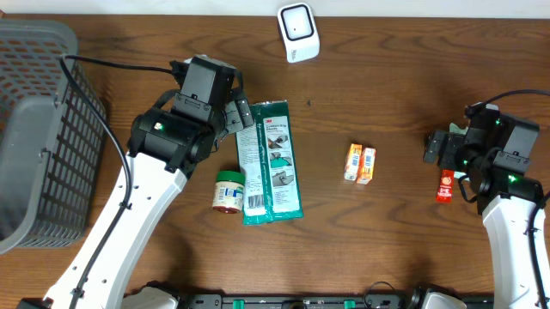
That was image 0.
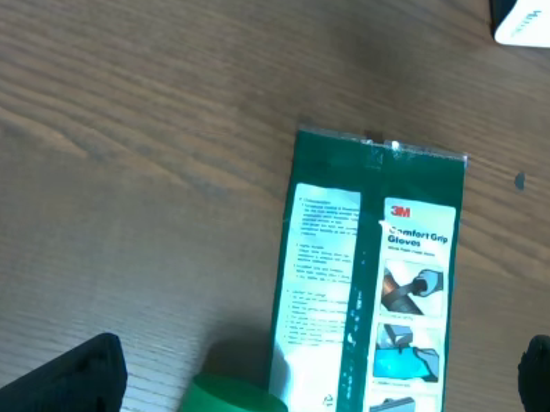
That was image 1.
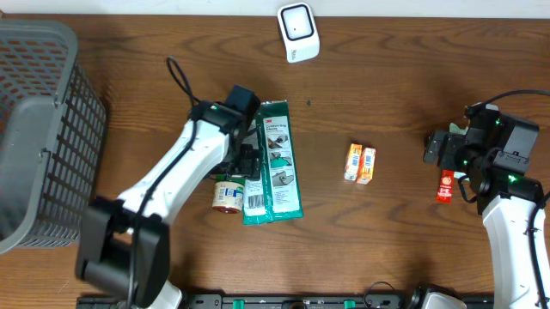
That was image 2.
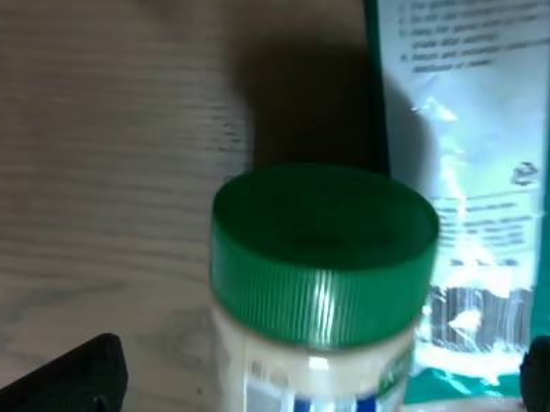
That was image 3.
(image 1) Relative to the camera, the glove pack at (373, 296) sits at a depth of 0.333 metres.
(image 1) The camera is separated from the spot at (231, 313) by 0.331 metres.
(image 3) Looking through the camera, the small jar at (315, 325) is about 0.109 metres away.
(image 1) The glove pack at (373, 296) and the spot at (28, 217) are 0.251 metres apart.
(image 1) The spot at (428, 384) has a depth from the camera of 0.327 metres.
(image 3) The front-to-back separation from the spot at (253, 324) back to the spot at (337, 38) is 0.026 metres.
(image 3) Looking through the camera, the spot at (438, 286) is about 0.163 metres away.
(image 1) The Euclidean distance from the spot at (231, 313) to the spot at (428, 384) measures 0.155 metres.
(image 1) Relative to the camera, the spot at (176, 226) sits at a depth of 0.336 metres.
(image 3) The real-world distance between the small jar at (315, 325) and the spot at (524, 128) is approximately 0.089 metres.
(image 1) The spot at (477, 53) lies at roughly 0.378 metres from the camera.
